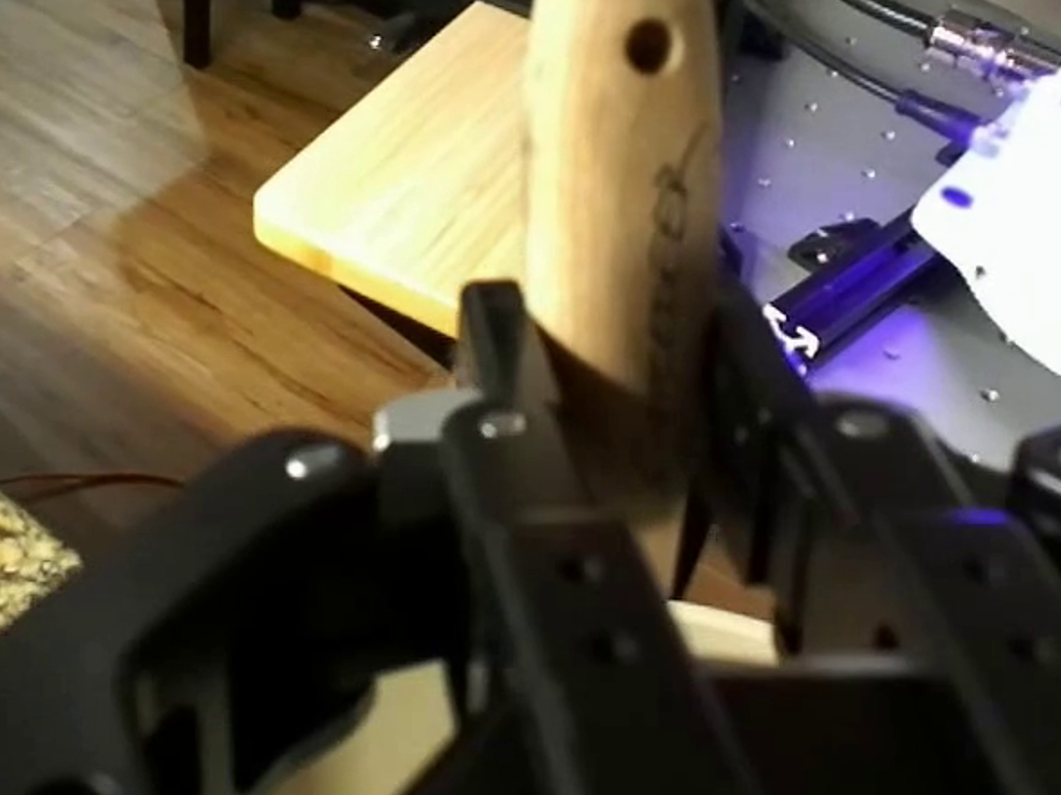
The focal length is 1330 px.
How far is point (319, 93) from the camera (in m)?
2.220
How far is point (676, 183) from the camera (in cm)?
14.5
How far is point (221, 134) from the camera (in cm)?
211.1
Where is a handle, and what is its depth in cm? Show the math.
Position in the image: (622, 71)
Endpoints: (525, 221), (716, 221)
Span in the image = 716 − 525 = 191 px
Physical span ≈ 2.1 cm
Depth = focal length × physical span ÷ span in the image = 1330 × 2.1 ÷ 191 = 14.6 cm
